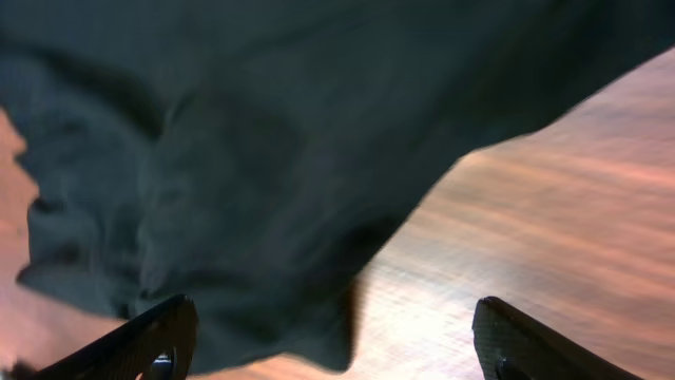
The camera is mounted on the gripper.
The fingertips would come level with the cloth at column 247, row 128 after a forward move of 13 centimeters.
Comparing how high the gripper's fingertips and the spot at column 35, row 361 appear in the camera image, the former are higher.
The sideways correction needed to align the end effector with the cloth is 5 centimeters left.
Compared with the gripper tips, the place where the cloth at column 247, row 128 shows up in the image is higher.
